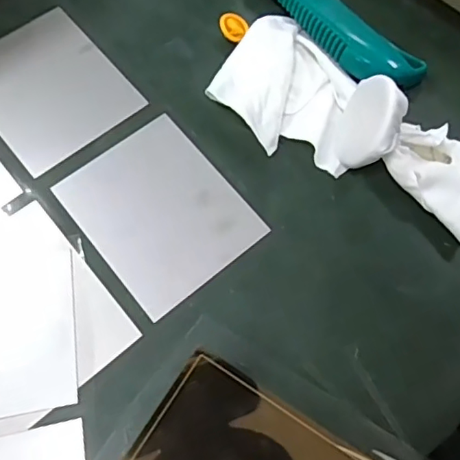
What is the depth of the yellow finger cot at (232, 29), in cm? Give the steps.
Opposite edges: (219, 17), (244, 35)
Real span: about 2.0 cm
Span in pixels = sqrt((244 - 219)^2 + (35 - 17)^2) = 31 px
Focal length: about 540 px
Depth = focal length * real span / span in pixels = 540 * 2.0 / 31 = 34.8 cm
